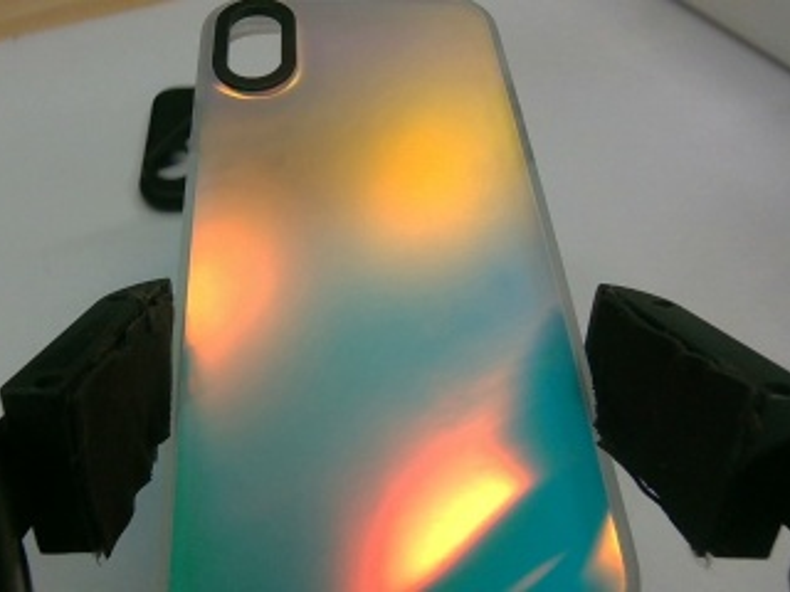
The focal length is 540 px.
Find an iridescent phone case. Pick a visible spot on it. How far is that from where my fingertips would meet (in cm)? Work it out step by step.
Where the fingertips would meet: at (376, 332), depth ≈ 11.4 cm
Iridescent phone case: at (391, 469), depth ≈ 7.8 cm
Forward = object depth − fingertip depth = 7.8 − 11.4 = -3.6 cm
Right of the fingertips ≈ -0.1 cm
Down from the fingertips ≈ 1.8 cm
Total distance = √(forward² + right² + down²) = √((-3.6)² + (-0.1)² + 1.8²) = 4.0 cm
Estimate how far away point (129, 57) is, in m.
0.293
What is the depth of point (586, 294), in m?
0.216
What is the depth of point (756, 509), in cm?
6.2
